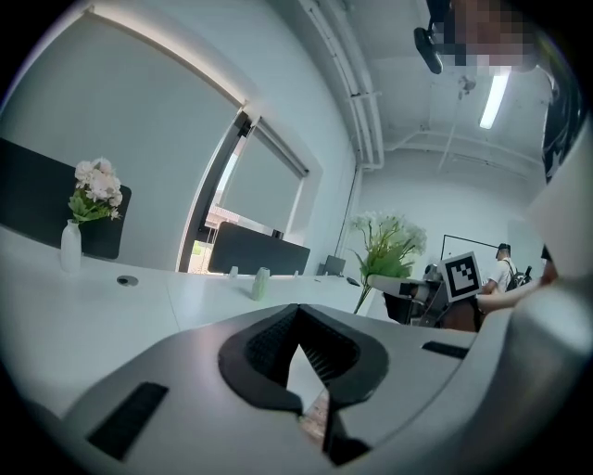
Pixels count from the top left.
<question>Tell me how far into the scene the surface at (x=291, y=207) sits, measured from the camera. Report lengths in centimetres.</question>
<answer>~129.6 cm</answer>
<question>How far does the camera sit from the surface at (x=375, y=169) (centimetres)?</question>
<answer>~226.6 cm</answer>
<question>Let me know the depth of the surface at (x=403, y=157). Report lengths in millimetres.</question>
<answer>~2045 mm</answer>
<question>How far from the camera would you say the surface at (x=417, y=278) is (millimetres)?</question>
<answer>~1701 mm</answer>
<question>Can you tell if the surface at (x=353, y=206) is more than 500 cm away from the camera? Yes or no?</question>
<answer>no</answer>
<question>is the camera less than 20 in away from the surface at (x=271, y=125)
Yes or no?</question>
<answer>no</answer>
